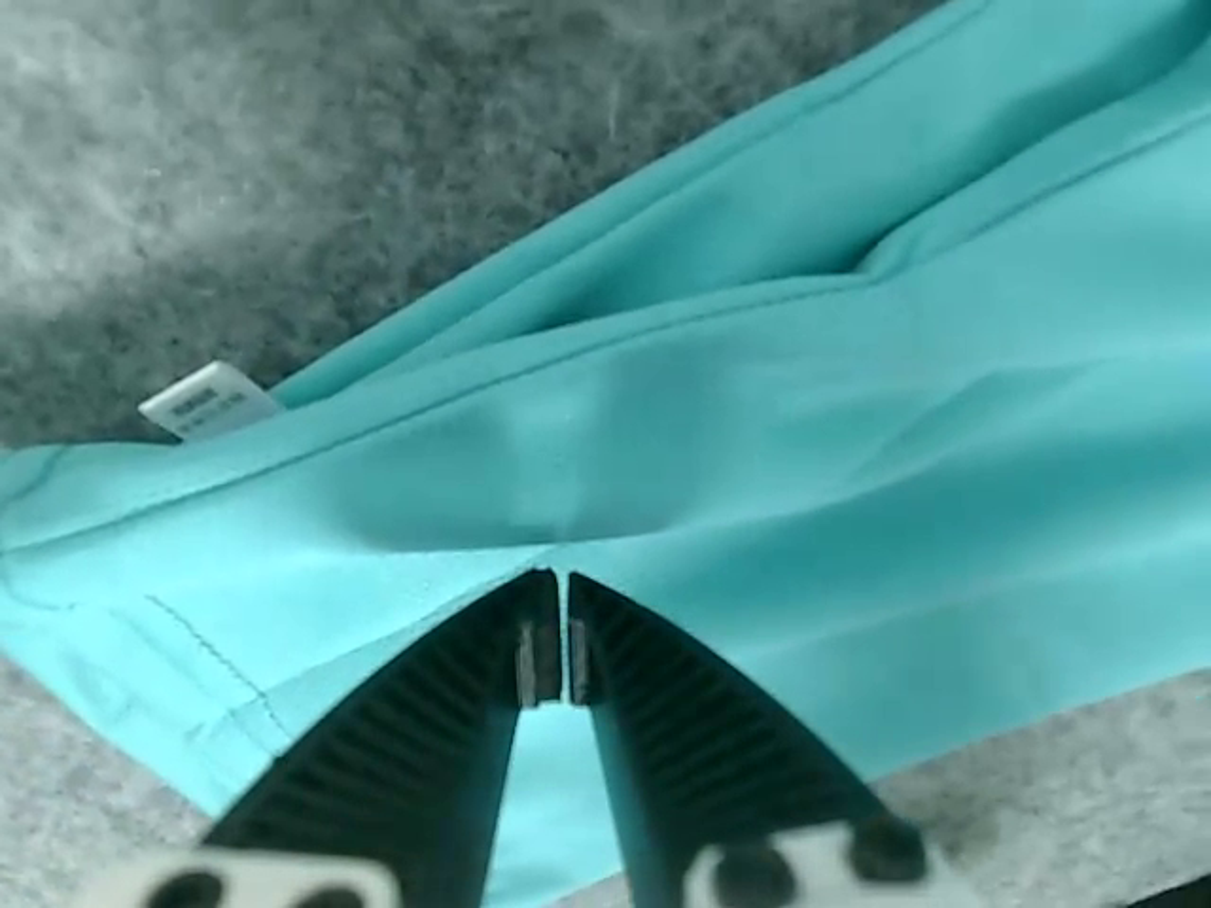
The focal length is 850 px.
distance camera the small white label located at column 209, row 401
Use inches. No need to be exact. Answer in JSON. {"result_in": 5}
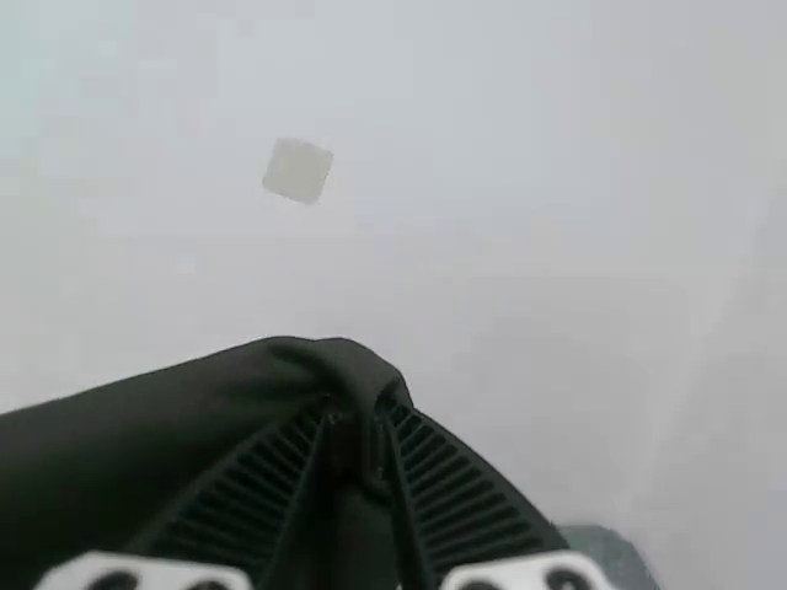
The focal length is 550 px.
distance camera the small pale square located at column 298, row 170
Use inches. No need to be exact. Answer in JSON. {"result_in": 22}
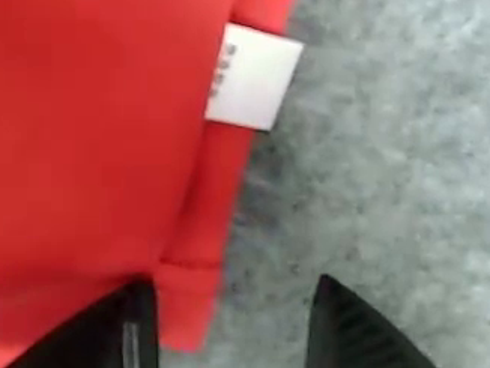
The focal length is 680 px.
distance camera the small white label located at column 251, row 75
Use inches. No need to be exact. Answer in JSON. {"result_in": 4}
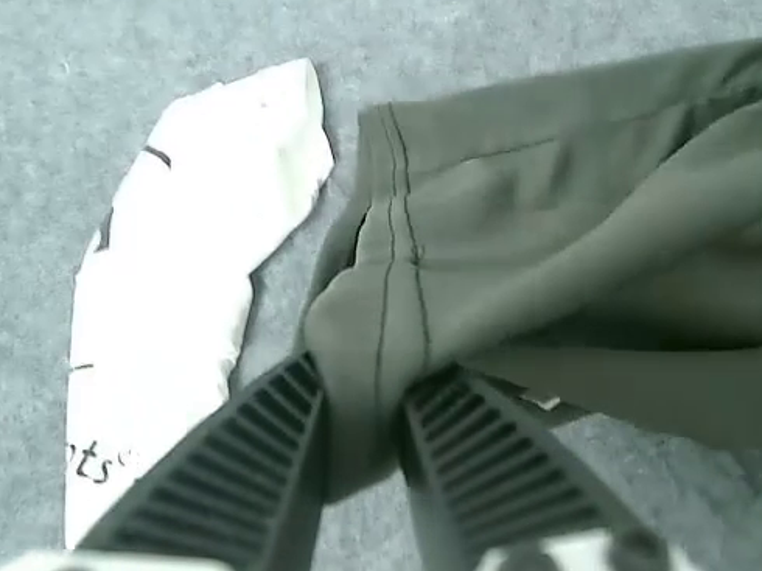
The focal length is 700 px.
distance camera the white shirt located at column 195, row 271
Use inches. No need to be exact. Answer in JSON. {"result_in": 13}
